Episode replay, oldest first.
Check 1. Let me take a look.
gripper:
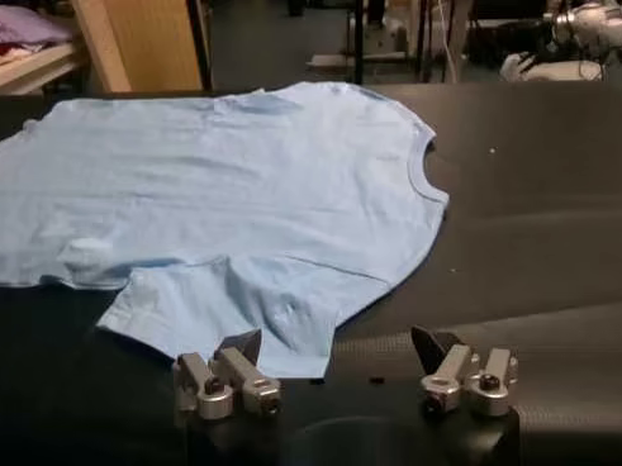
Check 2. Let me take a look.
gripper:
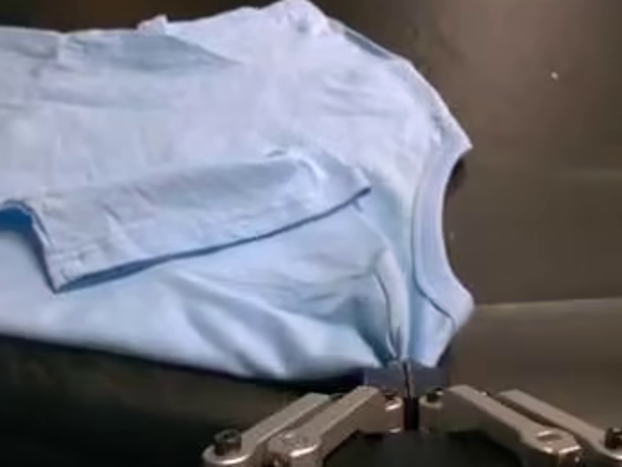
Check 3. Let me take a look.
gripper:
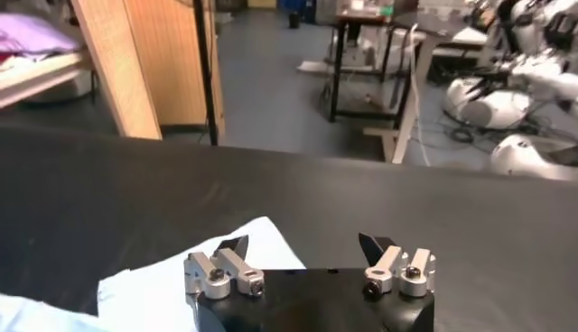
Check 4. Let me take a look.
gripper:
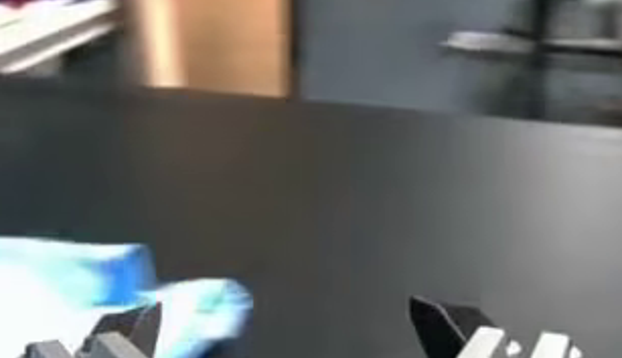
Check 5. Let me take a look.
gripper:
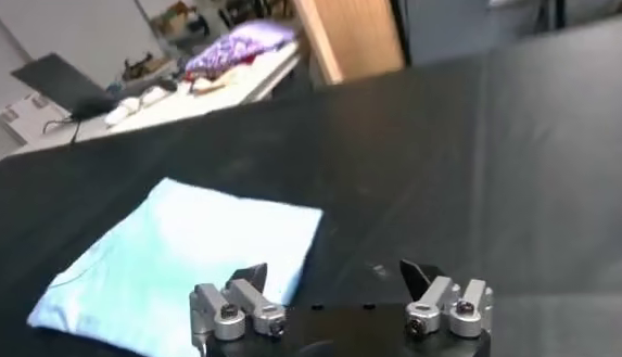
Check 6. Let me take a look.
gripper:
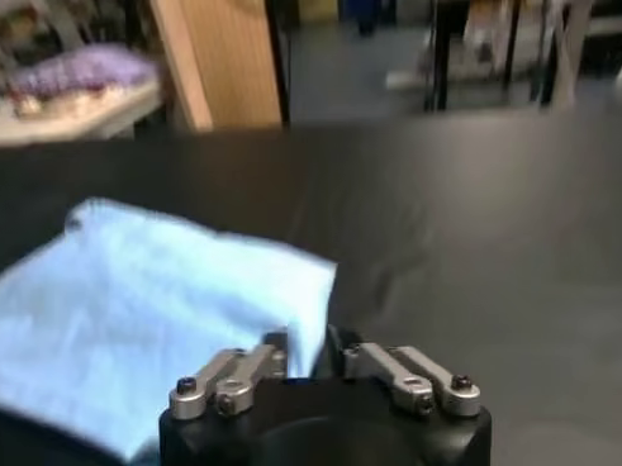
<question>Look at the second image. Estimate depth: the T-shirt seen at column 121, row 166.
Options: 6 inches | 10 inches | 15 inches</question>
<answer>15 inches</answer>
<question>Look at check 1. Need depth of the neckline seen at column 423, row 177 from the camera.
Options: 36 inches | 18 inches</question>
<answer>18 inches</answer>
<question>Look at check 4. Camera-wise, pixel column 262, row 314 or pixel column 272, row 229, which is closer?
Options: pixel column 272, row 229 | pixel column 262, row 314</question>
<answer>pixel column 262, row 314</answer>
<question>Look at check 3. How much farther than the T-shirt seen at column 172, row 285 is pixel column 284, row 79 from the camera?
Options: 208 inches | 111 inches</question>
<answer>111 inches</answer>
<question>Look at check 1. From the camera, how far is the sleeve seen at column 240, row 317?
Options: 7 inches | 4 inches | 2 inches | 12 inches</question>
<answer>12 inches</answer>
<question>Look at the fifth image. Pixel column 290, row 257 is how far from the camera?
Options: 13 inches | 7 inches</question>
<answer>13 inches</answer>
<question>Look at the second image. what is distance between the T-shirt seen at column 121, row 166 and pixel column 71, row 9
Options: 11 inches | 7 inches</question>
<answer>11 inches</answer>
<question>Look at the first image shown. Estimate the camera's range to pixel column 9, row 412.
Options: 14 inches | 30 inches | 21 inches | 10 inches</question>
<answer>10 inches</answer>
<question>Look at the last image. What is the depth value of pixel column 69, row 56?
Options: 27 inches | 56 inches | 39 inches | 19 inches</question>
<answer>39 inches</answer>
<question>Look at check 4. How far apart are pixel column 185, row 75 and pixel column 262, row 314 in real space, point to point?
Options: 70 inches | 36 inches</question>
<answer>70 inches</answer>
